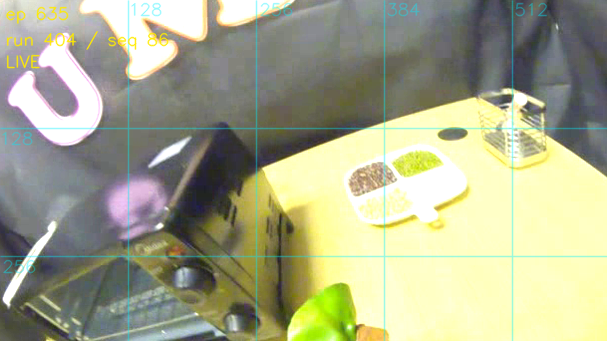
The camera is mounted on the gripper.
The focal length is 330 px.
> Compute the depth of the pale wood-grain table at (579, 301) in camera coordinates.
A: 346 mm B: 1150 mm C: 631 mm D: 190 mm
D
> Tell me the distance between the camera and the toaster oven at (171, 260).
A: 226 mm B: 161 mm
A
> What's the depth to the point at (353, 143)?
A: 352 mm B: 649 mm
B
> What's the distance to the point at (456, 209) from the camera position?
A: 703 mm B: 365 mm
B
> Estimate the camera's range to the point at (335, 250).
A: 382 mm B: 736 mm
A
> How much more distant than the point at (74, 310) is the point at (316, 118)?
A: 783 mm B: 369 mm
B
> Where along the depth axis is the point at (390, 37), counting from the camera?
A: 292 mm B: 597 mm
B
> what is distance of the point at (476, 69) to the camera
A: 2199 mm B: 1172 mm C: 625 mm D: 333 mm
C
